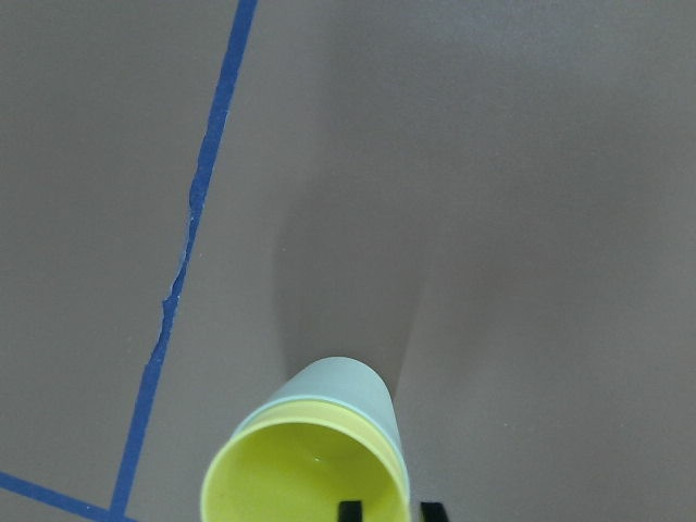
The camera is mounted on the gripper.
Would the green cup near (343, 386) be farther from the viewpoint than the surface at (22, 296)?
No.
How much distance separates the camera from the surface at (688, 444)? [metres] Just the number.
0.274
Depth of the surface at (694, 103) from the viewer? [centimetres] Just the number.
25.3
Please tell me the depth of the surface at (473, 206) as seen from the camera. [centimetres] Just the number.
26.9
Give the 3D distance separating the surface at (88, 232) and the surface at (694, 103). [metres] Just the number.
0.334
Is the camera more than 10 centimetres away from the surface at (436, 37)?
Yes.
